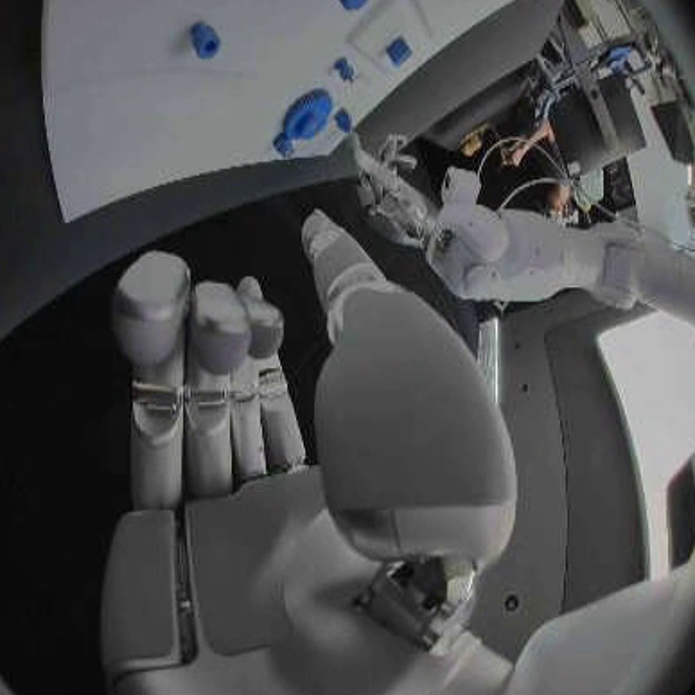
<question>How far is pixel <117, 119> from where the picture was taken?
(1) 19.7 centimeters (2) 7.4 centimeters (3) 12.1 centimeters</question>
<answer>2</answer>
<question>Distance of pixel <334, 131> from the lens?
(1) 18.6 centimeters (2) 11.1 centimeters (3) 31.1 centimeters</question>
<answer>3</answer>
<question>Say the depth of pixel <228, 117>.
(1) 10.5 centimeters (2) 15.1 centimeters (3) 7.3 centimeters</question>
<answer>2</answer>
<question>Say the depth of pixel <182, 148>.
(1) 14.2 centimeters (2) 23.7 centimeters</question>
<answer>1</answer>
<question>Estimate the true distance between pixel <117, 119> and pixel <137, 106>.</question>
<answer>1.4 centimeters</answer>
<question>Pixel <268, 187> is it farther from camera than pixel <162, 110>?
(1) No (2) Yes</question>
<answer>2</answer>
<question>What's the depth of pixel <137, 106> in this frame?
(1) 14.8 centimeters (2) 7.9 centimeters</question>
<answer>2</answer>
